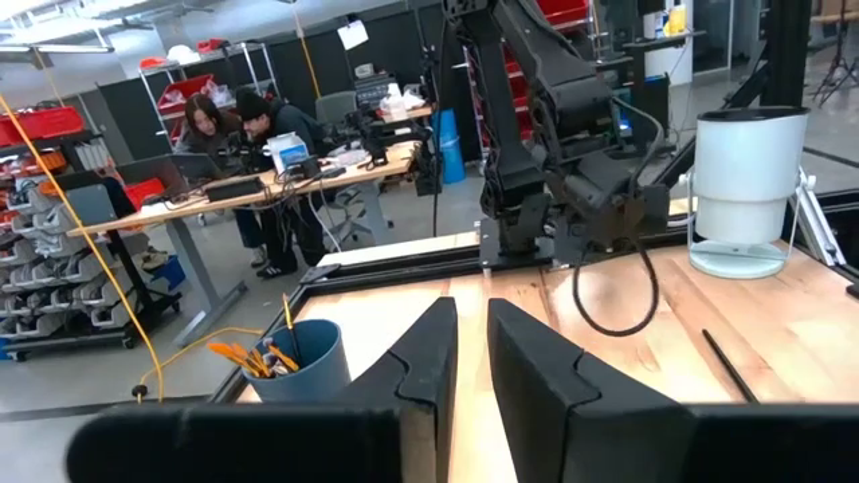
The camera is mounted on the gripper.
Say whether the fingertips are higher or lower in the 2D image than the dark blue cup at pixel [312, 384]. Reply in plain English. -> The fingertips are higher in the 2D image.
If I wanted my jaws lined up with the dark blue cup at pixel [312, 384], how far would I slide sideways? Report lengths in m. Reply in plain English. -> The arm's lateral step to align the jaws with the dark blue cup at pixel [312, 384] is 0.108 meters to the left.
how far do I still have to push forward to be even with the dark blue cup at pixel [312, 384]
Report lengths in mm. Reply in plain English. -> Along the gripper's pointing direction, the dark blue cup at pixel [312, 384] lies ahead of the fingertips by 192 millimeters.
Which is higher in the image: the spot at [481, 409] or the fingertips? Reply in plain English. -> In the image, the fingertips appear higher than the spot at [481, 409].
